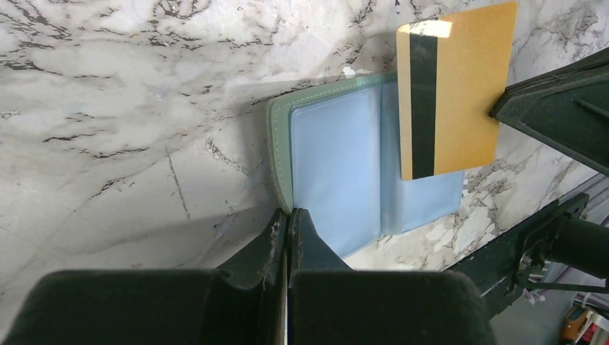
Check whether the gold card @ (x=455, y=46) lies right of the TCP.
Yes

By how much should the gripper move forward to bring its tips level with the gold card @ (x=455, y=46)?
Around 5.4 centimeters

